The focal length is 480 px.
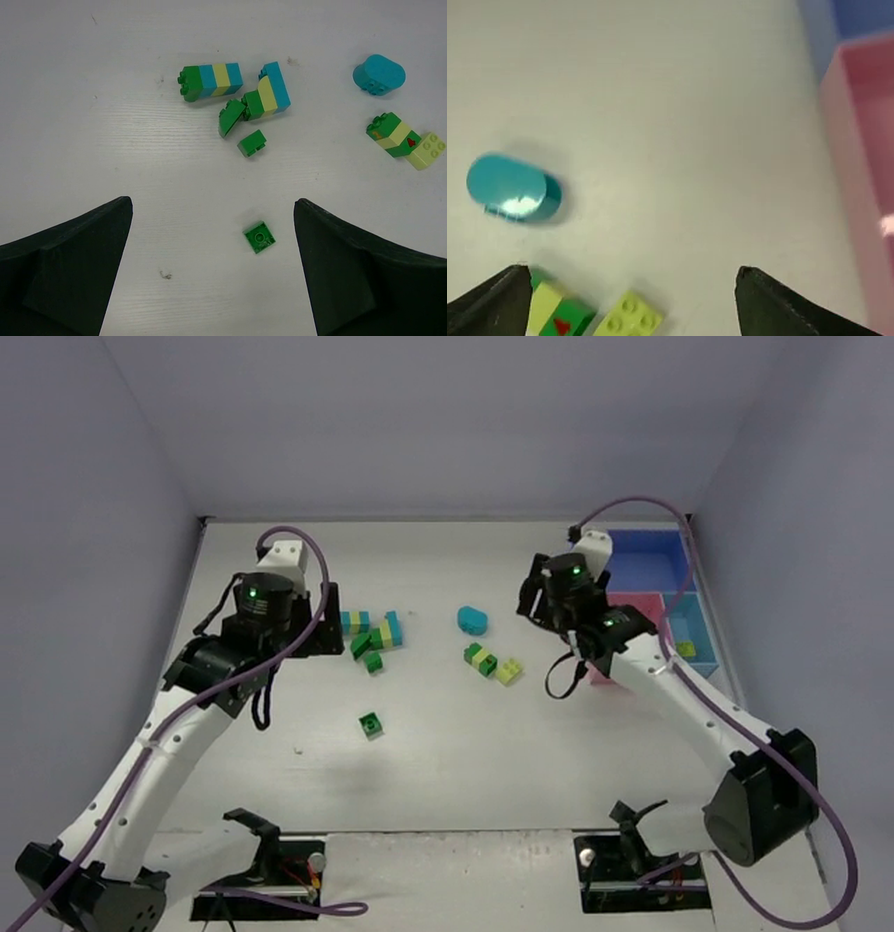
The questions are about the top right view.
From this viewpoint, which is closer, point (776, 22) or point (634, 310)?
point (634, 310)

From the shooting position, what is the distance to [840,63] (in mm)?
273

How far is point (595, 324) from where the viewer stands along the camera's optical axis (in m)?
0.327

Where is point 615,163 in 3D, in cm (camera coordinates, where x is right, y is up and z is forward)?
(-4.1, 0.3, 35.3)

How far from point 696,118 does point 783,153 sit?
0.216 feet

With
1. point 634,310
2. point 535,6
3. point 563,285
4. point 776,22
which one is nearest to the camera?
point 634,310

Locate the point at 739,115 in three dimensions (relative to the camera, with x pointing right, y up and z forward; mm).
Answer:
(49, 37, 349)

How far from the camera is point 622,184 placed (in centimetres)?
34.8

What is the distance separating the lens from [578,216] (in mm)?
347

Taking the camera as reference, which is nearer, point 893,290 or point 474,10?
point 893,290

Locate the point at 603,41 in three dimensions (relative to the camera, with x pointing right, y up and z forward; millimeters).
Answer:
(-52, 97, 375)

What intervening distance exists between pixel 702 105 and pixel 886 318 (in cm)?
18.3

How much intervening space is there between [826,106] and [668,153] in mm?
110

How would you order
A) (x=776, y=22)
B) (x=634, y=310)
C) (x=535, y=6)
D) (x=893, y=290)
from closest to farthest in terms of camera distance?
(x=893, y=290) < (x=634, y=310) < (x=776, y=22) < (x=535, y=6)

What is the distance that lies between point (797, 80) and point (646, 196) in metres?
0.133

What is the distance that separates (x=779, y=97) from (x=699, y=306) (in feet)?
0.515

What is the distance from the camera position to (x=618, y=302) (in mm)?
312

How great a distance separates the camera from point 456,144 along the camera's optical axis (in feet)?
1.223

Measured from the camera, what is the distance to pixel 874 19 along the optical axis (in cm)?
35.1

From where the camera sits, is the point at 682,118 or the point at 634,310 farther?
the point at 682,118

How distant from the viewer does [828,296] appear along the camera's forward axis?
0.315 m

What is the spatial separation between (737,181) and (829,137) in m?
0.067

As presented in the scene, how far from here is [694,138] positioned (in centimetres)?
34.9
